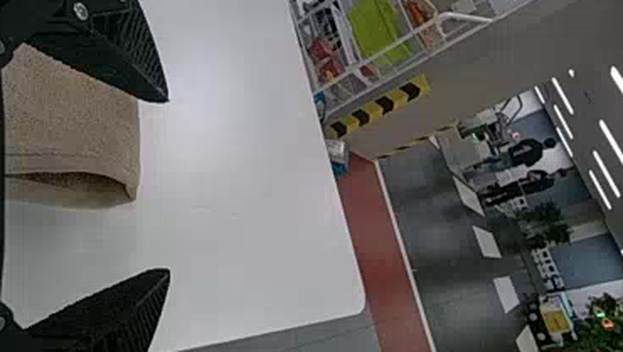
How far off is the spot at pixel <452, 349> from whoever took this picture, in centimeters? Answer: 330.4 cm
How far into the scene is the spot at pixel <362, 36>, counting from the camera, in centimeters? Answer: 189.7 cm
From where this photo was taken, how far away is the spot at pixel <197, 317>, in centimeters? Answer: 33.5 cm
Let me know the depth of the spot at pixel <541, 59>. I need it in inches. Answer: 94.6 in
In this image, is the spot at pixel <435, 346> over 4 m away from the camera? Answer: no
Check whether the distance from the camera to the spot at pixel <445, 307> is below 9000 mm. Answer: yes
